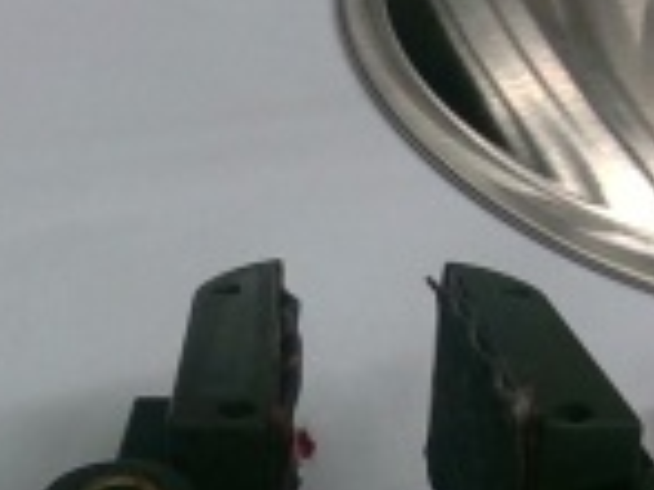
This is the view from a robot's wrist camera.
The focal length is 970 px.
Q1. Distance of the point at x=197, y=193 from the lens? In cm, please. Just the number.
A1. 16.0

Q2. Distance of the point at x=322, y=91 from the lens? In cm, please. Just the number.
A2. 18.3

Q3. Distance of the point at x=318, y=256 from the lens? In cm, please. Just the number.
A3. 15.6

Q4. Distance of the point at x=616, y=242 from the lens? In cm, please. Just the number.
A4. 16.6

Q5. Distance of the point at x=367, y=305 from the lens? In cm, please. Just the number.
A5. 15.0

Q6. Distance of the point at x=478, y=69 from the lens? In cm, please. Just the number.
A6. 18.8

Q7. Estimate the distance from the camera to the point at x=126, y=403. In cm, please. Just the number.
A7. 13.1

